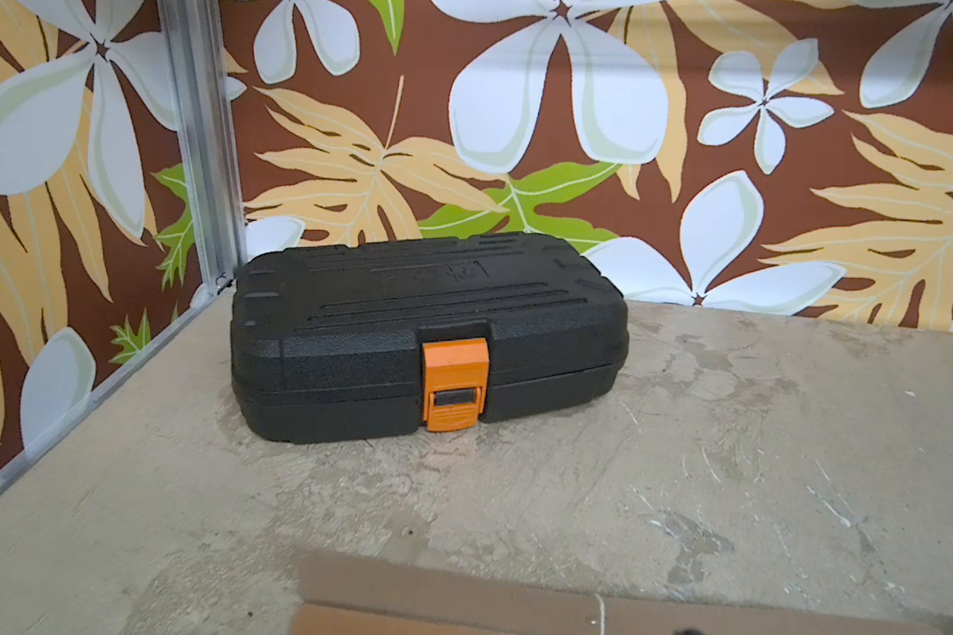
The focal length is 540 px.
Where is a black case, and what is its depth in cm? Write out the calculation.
Location: (337, 311)
Endpoints: (231, 350), (626, 322)
Size in the image = √((626 - 231)² + (350 - 322)²) = 396 px
Actual size ≈ 22.8 cm
Distance from the camera = focal length · actual size / size in the image = 540 · 22.8 / 396 = 31.1 cm
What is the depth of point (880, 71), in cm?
40.8
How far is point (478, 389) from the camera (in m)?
0.303
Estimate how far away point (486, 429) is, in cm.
32.5
